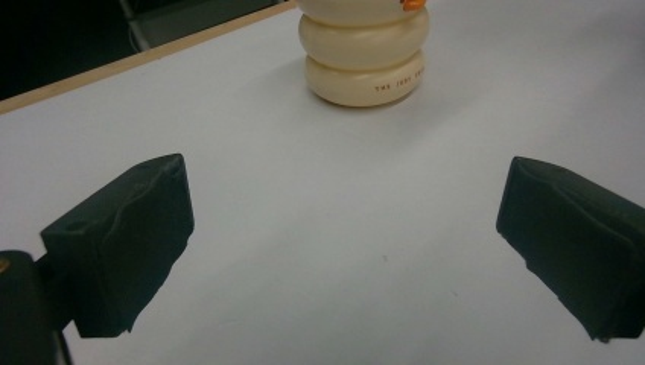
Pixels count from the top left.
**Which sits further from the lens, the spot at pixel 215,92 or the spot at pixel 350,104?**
the spot at pixel 215,92

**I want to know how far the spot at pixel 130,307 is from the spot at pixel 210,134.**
22.2 centimeters

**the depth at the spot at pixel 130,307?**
6.6 centimeters

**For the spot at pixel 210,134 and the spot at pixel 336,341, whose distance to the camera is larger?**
the spot at pixel 210,134

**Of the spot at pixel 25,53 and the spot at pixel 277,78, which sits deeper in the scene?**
the spot at pixel 25,53

